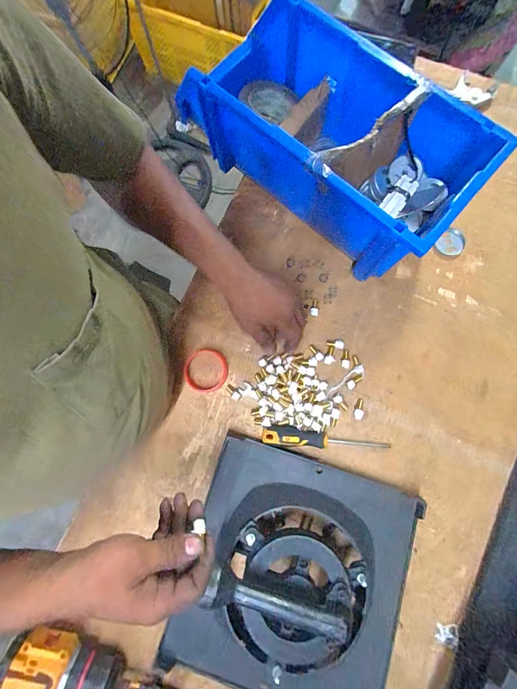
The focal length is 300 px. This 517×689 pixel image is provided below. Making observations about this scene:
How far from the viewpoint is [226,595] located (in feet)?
1.237

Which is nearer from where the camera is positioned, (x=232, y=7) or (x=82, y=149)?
(x=82, y=149)

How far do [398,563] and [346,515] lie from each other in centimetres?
10.7

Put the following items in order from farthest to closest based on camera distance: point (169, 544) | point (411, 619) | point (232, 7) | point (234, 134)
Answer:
point (232, 7) → point (411, 619) → point (234, 134) → point (169, 544)

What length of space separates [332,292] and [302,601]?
415 mm

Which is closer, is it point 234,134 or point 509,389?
point 234,134

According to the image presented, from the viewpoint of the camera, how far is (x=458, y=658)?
441 mm

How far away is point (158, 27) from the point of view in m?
1.172

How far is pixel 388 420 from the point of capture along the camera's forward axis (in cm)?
48.7

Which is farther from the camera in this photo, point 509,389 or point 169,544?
point 509,389

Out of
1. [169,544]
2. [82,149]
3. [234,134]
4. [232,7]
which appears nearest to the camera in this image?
[82,149]

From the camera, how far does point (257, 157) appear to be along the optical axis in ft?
1.413

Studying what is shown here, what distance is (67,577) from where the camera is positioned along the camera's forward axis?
11.18 inches

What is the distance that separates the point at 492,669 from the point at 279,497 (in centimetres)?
32.0

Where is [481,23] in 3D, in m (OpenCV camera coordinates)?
(1.122, -1.618, 1.320)

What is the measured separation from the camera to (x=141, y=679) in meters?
0.462

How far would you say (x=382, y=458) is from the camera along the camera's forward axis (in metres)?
0.479

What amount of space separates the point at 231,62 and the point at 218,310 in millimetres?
427

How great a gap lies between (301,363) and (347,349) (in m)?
0.081

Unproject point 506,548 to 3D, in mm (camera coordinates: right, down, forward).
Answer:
(358, 288, 457)

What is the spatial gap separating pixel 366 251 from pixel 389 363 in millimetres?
190

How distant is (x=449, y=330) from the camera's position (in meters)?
0.502

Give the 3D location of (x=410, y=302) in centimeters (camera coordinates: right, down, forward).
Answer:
(26.1, -7.6, 50.5)
